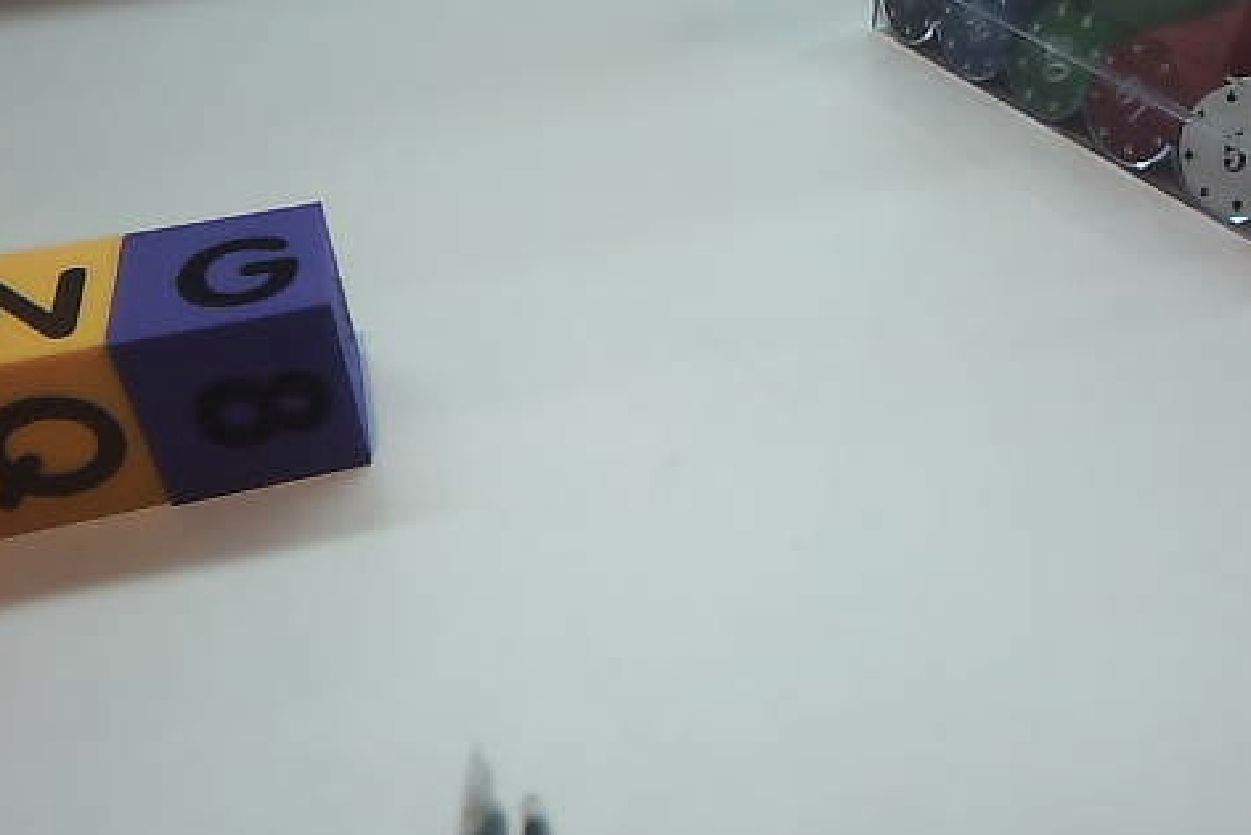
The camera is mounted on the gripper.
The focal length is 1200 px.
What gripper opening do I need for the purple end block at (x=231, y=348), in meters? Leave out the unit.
0.054
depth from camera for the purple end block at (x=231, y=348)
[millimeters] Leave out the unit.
282
